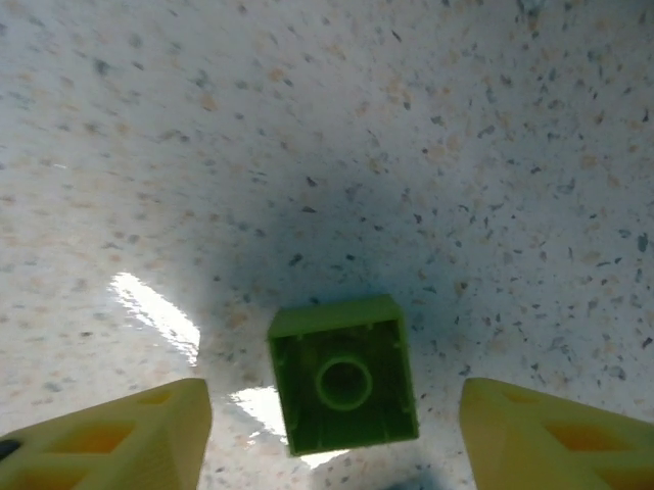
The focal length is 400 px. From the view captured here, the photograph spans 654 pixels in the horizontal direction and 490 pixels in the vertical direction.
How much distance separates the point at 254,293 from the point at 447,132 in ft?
0.226

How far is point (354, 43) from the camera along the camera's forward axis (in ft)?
0.341

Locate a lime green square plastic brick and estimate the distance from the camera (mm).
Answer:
[344,373], 100 mm

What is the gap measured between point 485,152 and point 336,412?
0.260ft

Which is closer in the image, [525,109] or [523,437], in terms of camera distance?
[523,437]

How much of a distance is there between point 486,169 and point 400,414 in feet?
0.223

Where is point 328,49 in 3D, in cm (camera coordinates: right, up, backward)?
(0.0, 5.2, -10.4)

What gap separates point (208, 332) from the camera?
4.52 inches

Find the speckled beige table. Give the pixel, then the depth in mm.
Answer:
(308, 123), 107 mm

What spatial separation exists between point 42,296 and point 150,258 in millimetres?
34

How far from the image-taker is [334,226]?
11.0 centimetres

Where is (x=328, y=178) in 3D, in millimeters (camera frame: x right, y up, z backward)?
(0, 19, -109)

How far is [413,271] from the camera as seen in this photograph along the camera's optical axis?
112mm

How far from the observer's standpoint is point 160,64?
105mm

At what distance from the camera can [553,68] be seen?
10.4cm

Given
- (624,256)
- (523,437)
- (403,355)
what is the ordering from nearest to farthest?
1. (523,437)
2. (403,355)
3. (624,256)

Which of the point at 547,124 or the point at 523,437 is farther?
the point at 547,124

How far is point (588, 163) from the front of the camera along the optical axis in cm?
10.8

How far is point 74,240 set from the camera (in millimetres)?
111
